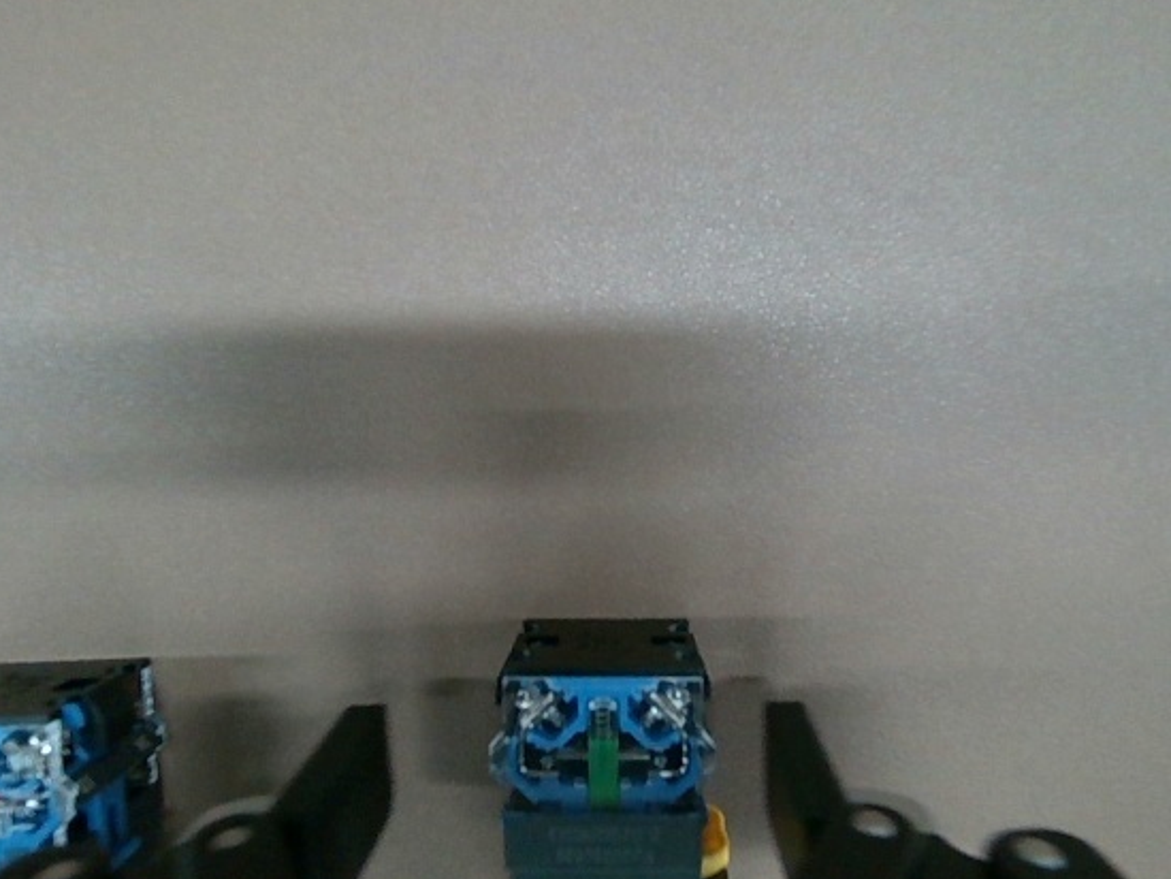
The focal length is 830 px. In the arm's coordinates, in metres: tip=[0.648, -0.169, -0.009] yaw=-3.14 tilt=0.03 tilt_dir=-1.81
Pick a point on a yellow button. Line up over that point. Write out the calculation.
Yellow button: pixel (715, 843)
Spot straight below the gripper: (575, 732)
Offset right in the picture: about 0.025 m
Offset up in the picture: about -0.008 m
Picture right, in the arm's axes = (cos(yaw), sin(yaw)) = (cos(-3.14), sin(-3.14)) = (-1.000, -0.002)
Picture up, in the arm's axes = (-sin(yaw), cos(yaw)) = (0.002, -1.000)
Move = offset right * picture right + offset up * picture up = 0.025 * (-1.000, -0.002) + (-0.008) * (0.002, -1.000) = (-0.025, 0.008) m
New position = tip + move = (0.648, -0.169) + (-0.025, 0.008) = (0.623, -0.161) m
Distance to move = sqrt((-0.025)^2 + 0.008^2) = 0.026 m
Lined up before the move (within 0.02 m)? 0.026 >= 0.02, so no
